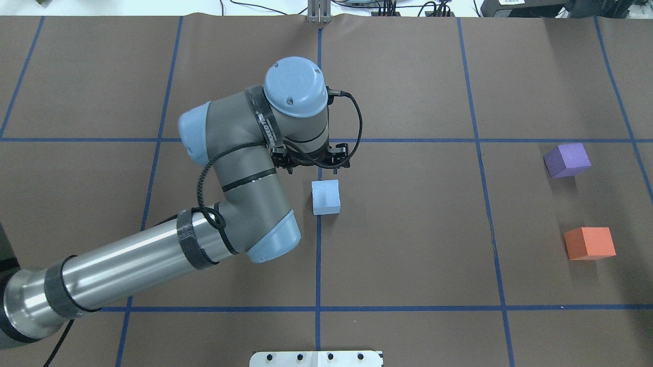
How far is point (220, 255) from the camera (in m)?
0.459
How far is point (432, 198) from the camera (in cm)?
85.2
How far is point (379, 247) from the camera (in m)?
0.802
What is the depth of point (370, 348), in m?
0.720
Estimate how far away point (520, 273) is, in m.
0.790
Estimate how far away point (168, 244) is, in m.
0.442
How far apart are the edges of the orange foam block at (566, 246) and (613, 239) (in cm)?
8.5
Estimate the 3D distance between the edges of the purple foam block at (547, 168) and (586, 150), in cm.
8.7
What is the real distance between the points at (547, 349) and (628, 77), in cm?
77.3
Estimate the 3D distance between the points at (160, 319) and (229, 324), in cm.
14.3
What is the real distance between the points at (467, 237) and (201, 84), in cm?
77.5
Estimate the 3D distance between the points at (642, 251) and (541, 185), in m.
0.253
